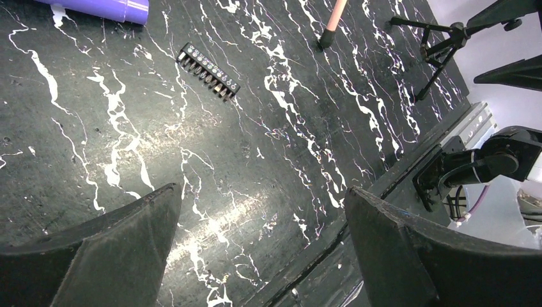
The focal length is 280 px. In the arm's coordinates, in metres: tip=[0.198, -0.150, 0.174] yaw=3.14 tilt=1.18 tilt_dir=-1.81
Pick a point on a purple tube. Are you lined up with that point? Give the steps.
Purple tube: at (123, 14)
Where the gripper would land if lowered vertically: (184, 205)
Gap right in the picture ≈ -0.080 m
Gap up in the picture ≈ 0.180 m
Picture right, in the arm's axes = (cos(yaw), sin(yaw)) = (cos(3.14), sin(3.14)) = (-1.000, 0.002)
Picture up, in the arm's axes = (-sin(yaw), cos(yaw)) = (-0.002, -1.000)
Move = gap right · picture right + gap up · picture up = -0.080 · (-1.000, 0.002) + 0.180 · (-0.002, -1.000) = (0.080, -0.180) m
New position = tip + move = (0.198, -0.150) + (0.080, -0.180) = (0.278, -0.330) m
Distance to move = √(0.080² + (-0.180)²) = 0.197 m
Lined up (within 0.02 m)? 0.197 ≥ 0.02, so no
